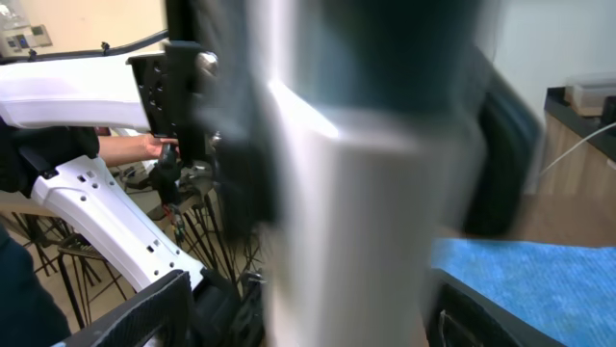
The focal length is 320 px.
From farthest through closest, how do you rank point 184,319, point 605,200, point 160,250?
point 605,200 → point 160,250 → point 184,319

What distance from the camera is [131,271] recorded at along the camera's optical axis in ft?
1.143

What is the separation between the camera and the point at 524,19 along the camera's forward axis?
126.8cm

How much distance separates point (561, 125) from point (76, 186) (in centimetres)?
147.3

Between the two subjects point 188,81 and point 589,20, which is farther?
point 589,20

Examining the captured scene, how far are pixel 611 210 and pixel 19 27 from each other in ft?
10.349

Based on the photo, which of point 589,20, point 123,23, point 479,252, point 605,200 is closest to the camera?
point 479,252

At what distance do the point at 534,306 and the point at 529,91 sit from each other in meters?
1.236

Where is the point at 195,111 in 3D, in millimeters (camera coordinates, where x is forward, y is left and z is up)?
(227, 79, 46)

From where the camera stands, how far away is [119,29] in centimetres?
191.1

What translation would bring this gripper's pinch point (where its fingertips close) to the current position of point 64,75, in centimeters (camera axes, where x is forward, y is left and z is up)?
(17.4, 21.1, 11.8)

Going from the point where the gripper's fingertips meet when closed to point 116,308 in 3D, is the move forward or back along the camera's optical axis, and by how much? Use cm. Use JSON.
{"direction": "back", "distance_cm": 2.9}

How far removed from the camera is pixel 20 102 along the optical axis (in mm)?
287

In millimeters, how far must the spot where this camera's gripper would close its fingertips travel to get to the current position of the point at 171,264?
319

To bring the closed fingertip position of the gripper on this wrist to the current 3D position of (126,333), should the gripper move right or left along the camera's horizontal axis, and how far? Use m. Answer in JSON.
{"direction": "left", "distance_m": 0.038}

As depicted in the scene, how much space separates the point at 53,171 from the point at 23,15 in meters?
2.625

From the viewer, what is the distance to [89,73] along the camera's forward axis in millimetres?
269

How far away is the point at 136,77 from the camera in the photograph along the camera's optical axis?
0.247 meters

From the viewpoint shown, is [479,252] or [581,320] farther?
[479,252]

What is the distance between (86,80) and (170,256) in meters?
0.204

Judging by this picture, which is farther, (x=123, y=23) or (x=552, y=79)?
(x=123, y=23)

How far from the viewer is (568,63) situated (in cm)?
128.5

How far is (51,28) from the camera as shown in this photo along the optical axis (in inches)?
81.72

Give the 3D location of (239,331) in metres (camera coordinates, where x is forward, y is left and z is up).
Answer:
(0.384, 0.081, -0.190)

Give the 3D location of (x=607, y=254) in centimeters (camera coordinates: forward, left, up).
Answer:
(54.5, -52.4, -13.8)

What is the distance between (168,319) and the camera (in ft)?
0.276

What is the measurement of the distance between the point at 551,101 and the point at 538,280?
1.140 m
